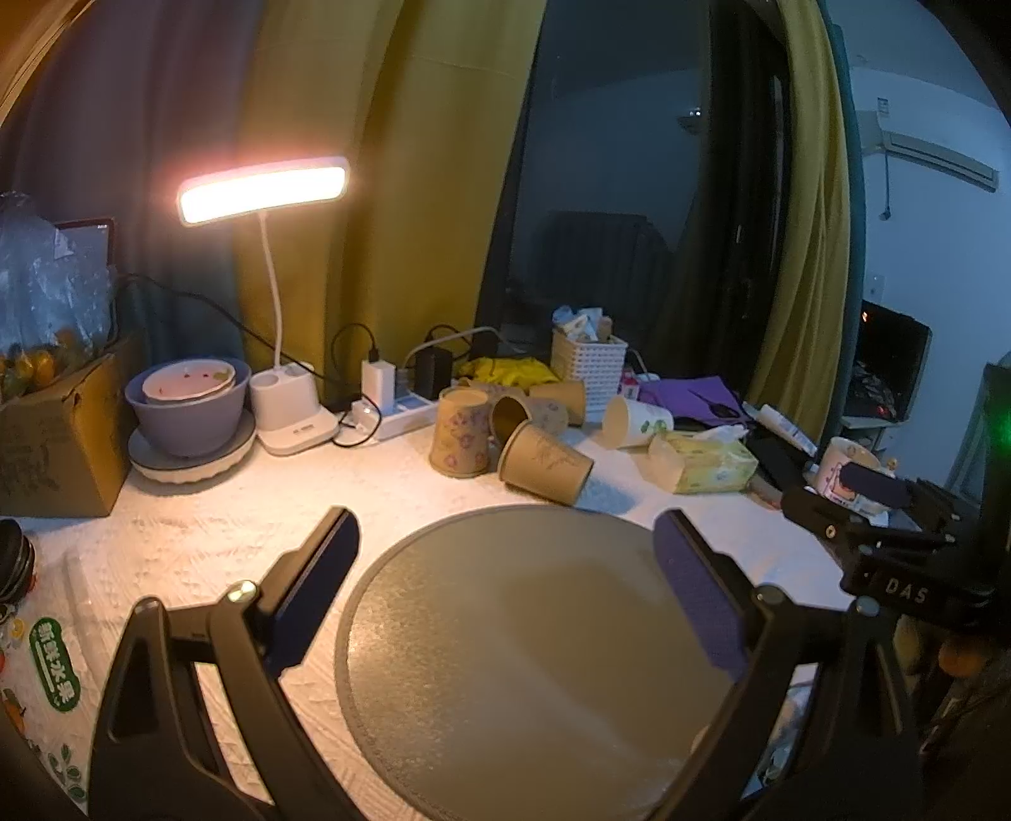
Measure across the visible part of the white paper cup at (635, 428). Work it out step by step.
True size ≈ 6.5 cm
Opposite edges: (629, 449), (644, 403)
Size in the image = sqrt((644 - 629)^2 + (449 - 403)^2) = 48 px
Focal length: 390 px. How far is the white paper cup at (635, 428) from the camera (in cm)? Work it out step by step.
Depth = focal length * true size / size in the image = 390 * 6.5 / 48 = 52.8 cm
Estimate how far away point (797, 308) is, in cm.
90.9
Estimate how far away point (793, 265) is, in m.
0.860
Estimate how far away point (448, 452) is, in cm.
41.8
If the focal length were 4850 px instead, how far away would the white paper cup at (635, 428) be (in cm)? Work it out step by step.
Depth = focal length * true size / size in the image = 4850 * 6.5 / 48 = 656.8 cm
